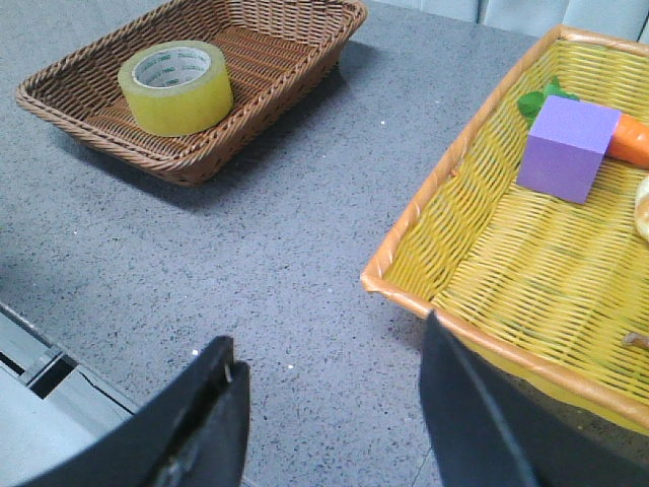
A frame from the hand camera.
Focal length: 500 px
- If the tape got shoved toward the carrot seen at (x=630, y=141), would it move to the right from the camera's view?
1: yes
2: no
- 1
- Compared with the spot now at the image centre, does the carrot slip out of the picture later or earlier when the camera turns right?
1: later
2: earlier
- 1
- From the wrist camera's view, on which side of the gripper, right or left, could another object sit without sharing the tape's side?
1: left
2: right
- 2
